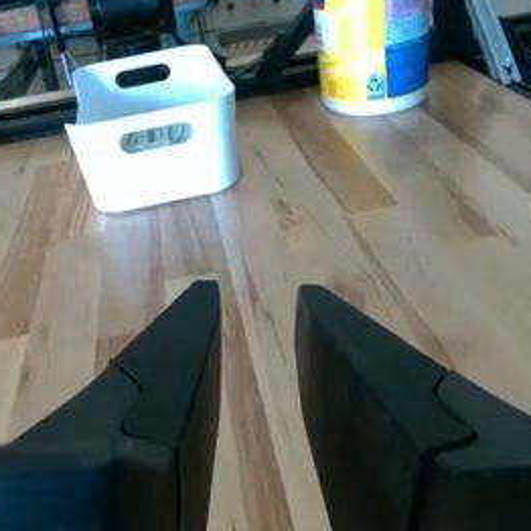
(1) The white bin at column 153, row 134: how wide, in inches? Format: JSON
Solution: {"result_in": 5.1}
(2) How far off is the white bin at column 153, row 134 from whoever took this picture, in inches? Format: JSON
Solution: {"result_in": 20.3}
